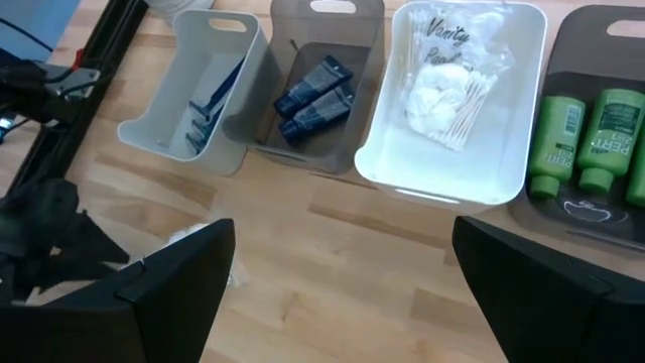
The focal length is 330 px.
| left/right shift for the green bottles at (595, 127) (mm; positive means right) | +243 |
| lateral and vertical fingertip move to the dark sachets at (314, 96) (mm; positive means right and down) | [-19, -9] |
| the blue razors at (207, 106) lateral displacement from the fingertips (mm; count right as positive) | -171 |
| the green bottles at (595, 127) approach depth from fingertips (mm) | 204 |
